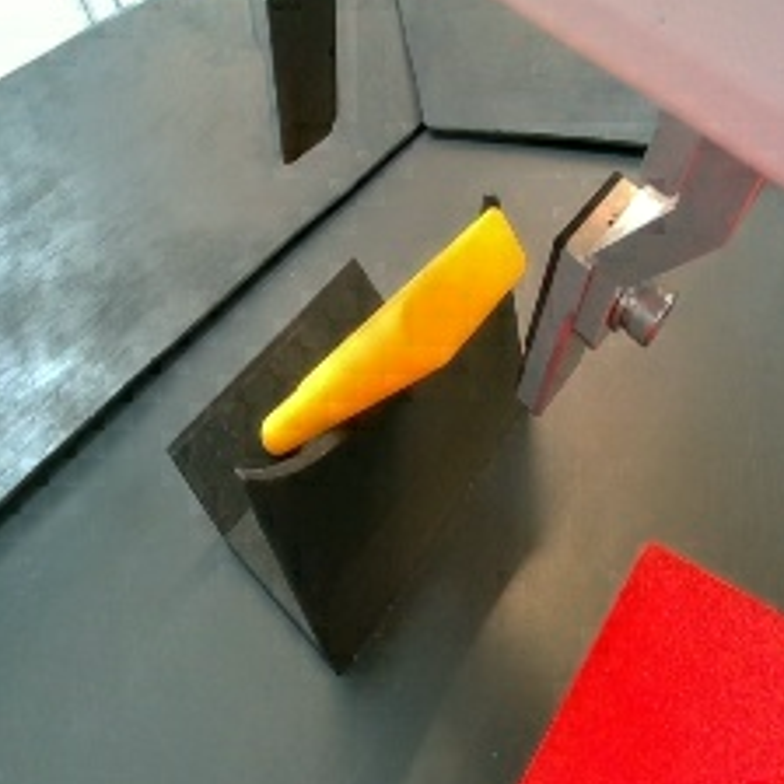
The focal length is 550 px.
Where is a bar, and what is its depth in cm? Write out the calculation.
Position in the image: (393, 355)
Endpoints: (372, 317), (427, 376)
Span in pixels = √((427 − 372)² + (376 − 317)²) = 81 px
Physical span ≈ 1.9 cm
Distance from the camera = focal length × physical span ÷ span in pixels = 550 × 1.9 ÷ 81 = 12.9 cm
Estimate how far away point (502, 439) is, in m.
0.233
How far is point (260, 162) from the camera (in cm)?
42.0
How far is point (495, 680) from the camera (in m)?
0.172
